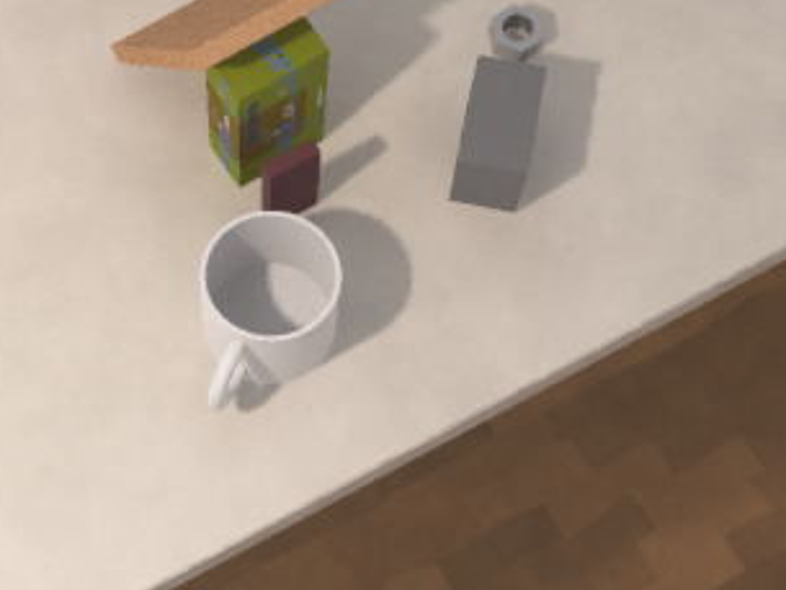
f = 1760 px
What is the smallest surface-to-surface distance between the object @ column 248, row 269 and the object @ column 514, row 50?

7.9 inches

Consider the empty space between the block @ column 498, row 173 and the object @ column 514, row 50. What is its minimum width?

1.3 inches

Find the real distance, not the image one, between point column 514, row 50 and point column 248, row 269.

9.1 inches

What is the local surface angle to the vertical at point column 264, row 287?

90°

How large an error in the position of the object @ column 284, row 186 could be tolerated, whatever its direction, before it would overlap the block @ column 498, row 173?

3.3 inches

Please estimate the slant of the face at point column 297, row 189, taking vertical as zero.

0°

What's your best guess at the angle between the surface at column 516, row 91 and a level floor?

0°

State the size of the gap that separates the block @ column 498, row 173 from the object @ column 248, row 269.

4.0 inches

